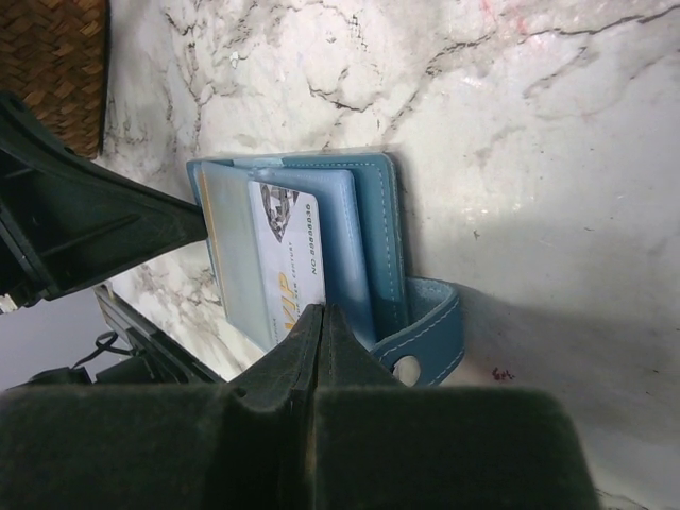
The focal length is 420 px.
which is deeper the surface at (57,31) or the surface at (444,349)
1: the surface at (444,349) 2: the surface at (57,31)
2

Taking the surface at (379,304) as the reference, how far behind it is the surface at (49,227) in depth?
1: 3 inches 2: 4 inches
1

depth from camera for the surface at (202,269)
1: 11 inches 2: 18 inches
1

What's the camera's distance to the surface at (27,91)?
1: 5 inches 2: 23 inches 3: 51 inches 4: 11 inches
4

